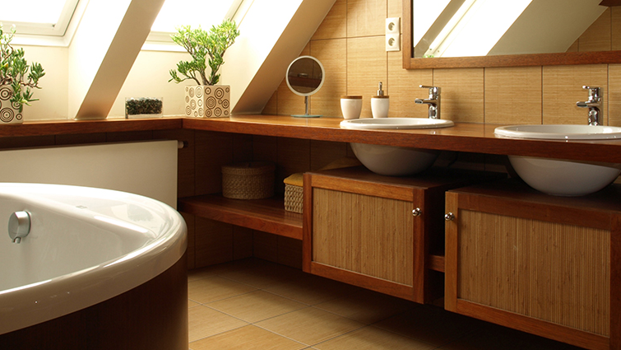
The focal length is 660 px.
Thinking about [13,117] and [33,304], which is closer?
[33,304]

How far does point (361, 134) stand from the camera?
2.40 metres

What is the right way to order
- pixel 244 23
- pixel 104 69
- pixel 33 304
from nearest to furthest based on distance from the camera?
pixel 33 304
pixel 104 69
pixel 244 23

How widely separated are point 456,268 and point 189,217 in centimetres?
182

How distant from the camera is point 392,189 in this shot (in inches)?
91.7

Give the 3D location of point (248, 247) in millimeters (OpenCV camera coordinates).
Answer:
(-361, 423, 3873)

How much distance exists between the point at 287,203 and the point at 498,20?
4.14ft

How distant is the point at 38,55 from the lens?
10.0 ft

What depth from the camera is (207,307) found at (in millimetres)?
2952

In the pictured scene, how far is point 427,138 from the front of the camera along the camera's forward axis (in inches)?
85.9

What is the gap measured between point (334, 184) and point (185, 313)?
1.16 meters

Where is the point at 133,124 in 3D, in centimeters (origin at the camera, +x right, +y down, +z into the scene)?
(-84, -24, 312)

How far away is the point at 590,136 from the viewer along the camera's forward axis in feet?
6.19

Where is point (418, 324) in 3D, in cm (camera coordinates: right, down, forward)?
(44, 61, 273)

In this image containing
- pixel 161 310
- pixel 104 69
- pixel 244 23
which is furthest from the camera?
pixel 244 23

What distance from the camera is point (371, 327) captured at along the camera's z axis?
270 cm

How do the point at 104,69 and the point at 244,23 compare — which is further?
the point at 244,23

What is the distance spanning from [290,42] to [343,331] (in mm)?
1492

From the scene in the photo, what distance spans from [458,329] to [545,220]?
89 centimetres

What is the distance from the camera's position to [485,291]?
6.86 ft

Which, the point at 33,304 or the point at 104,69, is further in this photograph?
the point at 104,69

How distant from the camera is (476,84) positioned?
8.93ft

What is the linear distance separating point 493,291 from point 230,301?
1363mm
